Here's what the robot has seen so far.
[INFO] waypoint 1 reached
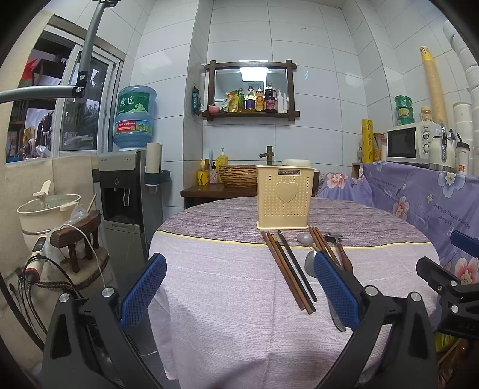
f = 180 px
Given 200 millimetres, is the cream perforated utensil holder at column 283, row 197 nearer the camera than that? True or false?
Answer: False.
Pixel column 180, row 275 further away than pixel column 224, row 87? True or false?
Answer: False.
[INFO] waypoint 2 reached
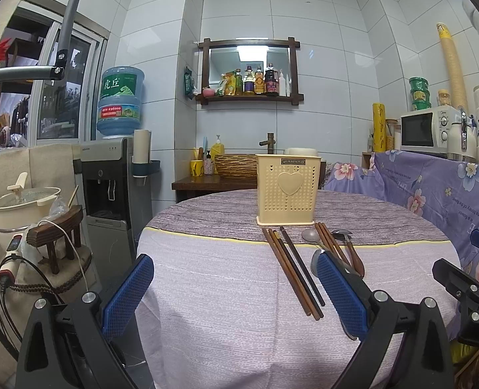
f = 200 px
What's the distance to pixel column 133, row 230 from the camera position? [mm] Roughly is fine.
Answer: 946 millimetres.
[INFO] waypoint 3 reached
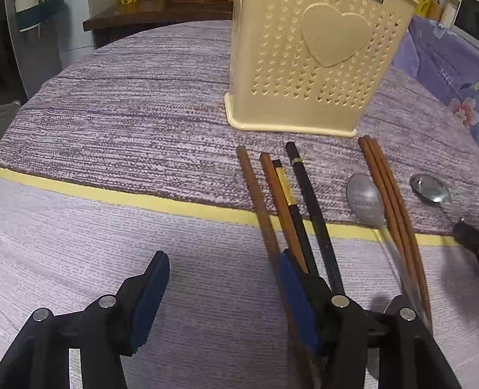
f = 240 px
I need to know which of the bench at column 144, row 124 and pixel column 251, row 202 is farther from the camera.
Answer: The bench at column 144, row 124.
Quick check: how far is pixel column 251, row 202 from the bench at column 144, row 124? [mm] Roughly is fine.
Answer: 117 millimetres.
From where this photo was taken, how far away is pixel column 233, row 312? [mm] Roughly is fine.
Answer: 116 millimetres.
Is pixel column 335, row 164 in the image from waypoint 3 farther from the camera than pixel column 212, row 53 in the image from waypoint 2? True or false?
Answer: False.
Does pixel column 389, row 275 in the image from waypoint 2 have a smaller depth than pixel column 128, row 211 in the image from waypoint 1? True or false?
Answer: True.
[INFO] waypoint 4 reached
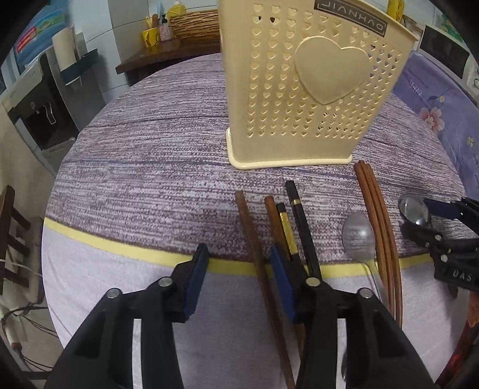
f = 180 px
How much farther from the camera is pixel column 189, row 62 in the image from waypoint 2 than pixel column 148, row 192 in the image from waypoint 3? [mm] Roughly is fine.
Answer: 1001 millimetres.
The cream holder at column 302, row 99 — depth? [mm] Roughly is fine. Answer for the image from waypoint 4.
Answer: 103 millimetres.
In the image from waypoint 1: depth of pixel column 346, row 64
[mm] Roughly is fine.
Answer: 1144 millimetres.
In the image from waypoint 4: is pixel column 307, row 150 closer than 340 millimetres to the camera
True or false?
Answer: True.
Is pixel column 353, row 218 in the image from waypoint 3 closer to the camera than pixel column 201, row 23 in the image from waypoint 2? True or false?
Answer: True.
